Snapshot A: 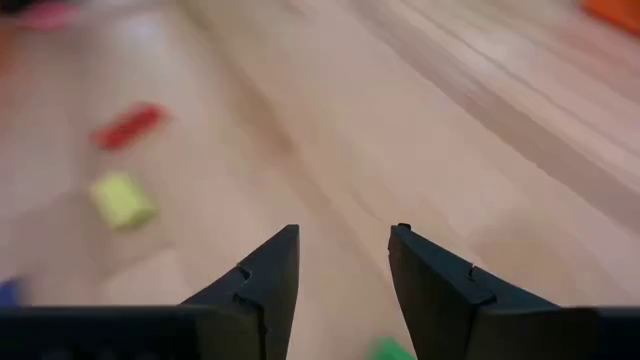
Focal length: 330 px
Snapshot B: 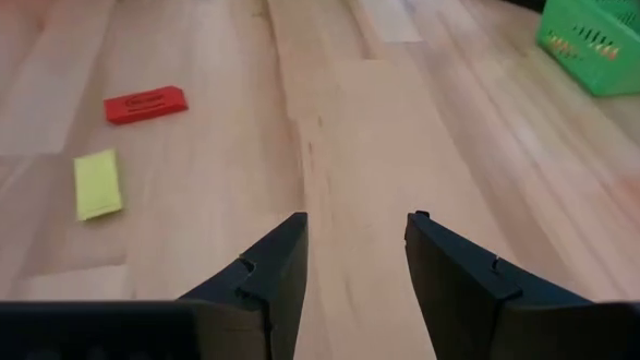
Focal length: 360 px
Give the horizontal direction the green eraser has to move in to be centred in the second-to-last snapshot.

right

